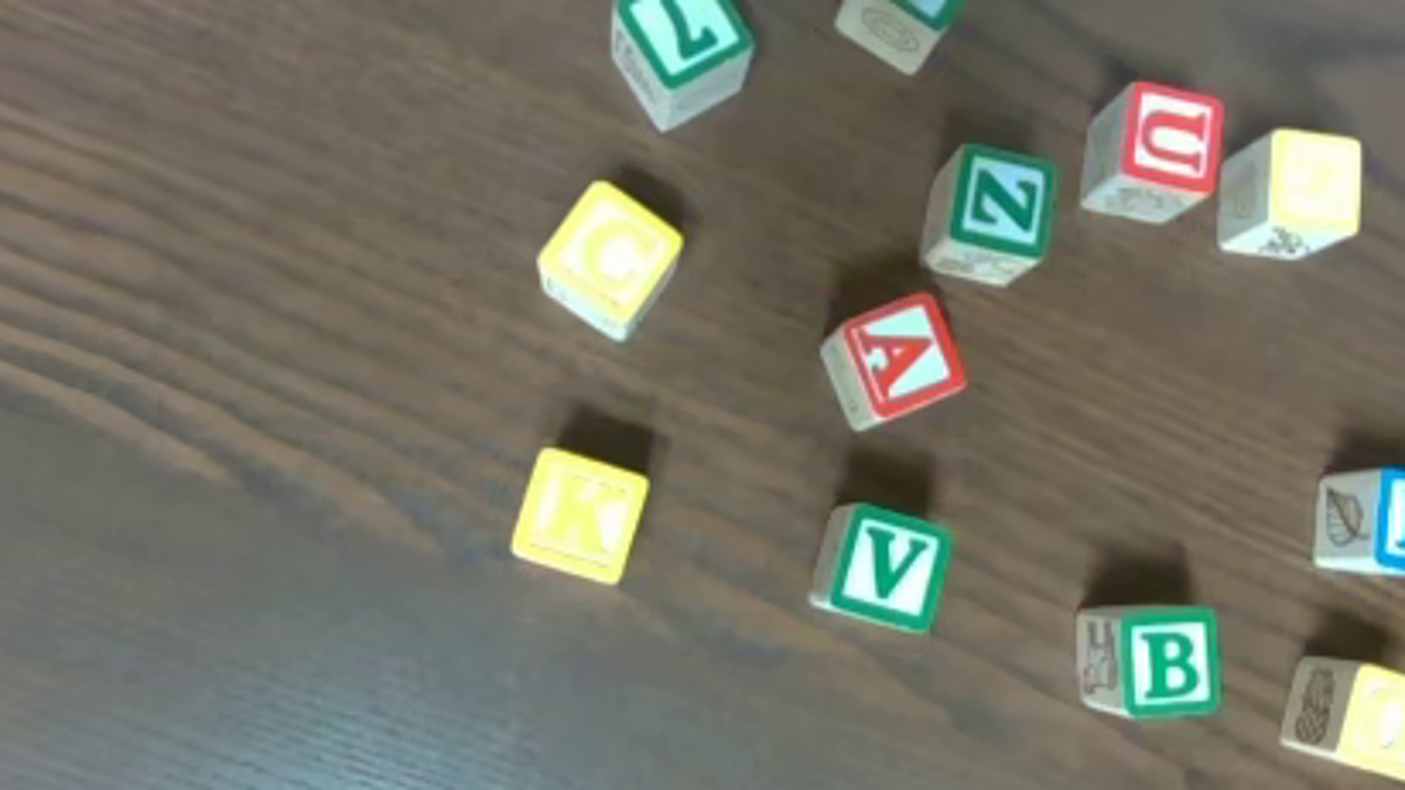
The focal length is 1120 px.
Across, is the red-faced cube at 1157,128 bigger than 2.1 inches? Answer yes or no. No
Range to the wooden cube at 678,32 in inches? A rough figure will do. 12 inches
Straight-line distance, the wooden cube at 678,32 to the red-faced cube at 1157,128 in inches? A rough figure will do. 6 inches
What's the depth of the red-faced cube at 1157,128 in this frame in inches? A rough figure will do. 13 inches
